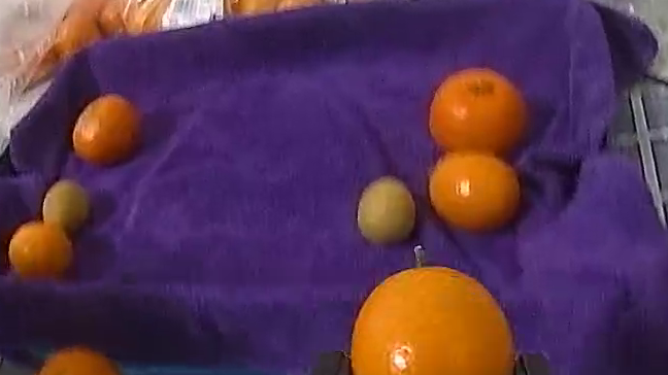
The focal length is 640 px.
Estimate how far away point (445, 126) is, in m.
0.277
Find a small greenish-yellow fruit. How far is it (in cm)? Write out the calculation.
Location: (387, 209)
Endpoints: (387, 176), (387, 244)
Span in the image = 244 − 176 = 68 px
Physical span ≈ 2.7 cm
Depth = focal length × physical span ÷ span in the image = 640 × 2.7 ÷ 68 = 25.4 cm
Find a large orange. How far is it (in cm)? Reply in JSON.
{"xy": [433, 351], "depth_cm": 10.8}
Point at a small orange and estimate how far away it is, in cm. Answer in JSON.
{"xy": [40, 248], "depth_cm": 26.0}
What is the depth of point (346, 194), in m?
0.287
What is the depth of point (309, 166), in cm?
30.5
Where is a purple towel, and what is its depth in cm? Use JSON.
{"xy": [264, 148], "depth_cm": 32.1}
